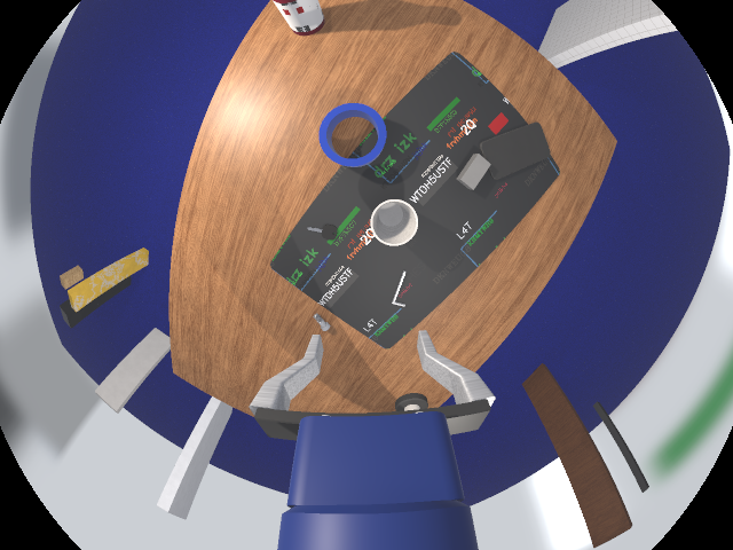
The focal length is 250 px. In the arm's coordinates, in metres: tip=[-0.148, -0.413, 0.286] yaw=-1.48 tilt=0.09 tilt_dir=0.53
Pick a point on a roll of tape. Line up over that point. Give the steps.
Roll of tape: at (344, 115)
Spot straight below the gripper: (372, 224)
Error right in the picture ≈ -0.036 m
Error up in the picture ≈ 0.184 m
Picture right, in the arm's axes = (cos(yaw), sin(yaw)) = (cos(-1.48), sin(-1.48)) = (0.091, -0.996)
Picture up, in the arm's axes = (-sin(yaw), cos(yaw)) = (0.996, 0.091)
Move = error right × picture right + error up × picture up = -0.036 × (0.091, -0.996) + 0.184 × (0.996, 0.091) = (0.180, 0.053) m
New position = tip + move = (-0.148, -0.413) + (0.180, 0.053) = (0.032, -0.360) m
Length of the move = √(0.180² + 0.053²) = 0.188 m
Lined up already (within 0.02 m)? 0.188 ≥ 0.02, so no
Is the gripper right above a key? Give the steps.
Key: at (326, 232)
Spot straight below the gripper: (372, 224)
Error right in the picture ≈ -0.079 m
Error up in the picture ≈ -0.009 m
Picture right, in the arm's axes = (cos(yaw), sin(yaw)) = (cos(-1.48), sin(-1.48)) = (0.091, -0.996)
Picture up, in the arm's axes = (-sin(yaw), cos(yaw)) = (0.996, 0.091)
Move = error right × picture right + error up × picture up = -0.079 × (0.091, -0.996) + (-0.009) × (0.996, 0.091) = (-0.016, 0.078) m
New position = tip + move = (-0.148, -0.413) + (-0.016, 0.078) = (-0.164, -0.335) m
Length of the move = √((-0.016)² + 0.078²) = 0.080 m
Lined up (within 0.02 m)? 0.080 ≥ 0.02, so no
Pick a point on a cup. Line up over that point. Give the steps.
Cup: at (394, 222)
Spot straight below the gripper: (372, 224)
Error right in the picture ≈ 0.038 m
Error up in the picture ≈ 0.004 m
Picture right, in the arm's axes = (cos(yaw), sin(yaw)) = (cos(-1.48), sin(-1.48)) = (0.091, -0.996)
Picture up, in the arm's axes = (-sin(yaw), cos(yaw)) = (0.996, 0.091)
Move = error right × picture right + error up × picture up = 0.038 × (0.091, -0.996) + 0.004 × (0.996, 0.091) = (0.007, -0.037) m
New position = tip + move = (-0.148, -0.413) + (0.007, -0.037) = (-0.141, -0.450) m
Length of the move = √(0.007² + (-0.037)²) = 0.038 m
Lined up already (within 0.02 m)? 0.038 ≥ 0.02, so no
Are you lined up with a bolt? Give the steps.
Bolt: at (322, 322)
Spot straight below the gripper: (372, 224)
Error right in the picture ≈ -0.106 m
Error up in the picture ≈ -0.191 m
Picture right, in the arm's axes = (cos(yaw), sin(yaw)) = (cos(-1.48), sin(-1.48)) = (0.091, -0.996)
Picture up, in the arm's axes = (-sin(yaw), cos(yaw)) = (0.996, 0.091)
Move = error right × picture right + error up × picture up = -0.106 × (0.091, -0.996) + (-0.191) × (0.996, 0.091) = (-0.200, 0.088) m
New position = tip + move = (-0.148, -0.413) + (-0.200, 0.088) = (-0.348, -0.325) m
Length of the move = √((-0.200)² + 0.088²) = 0.219 m
Lined up (within 0.02 m)? 0.219 ≥ 0.02, so no
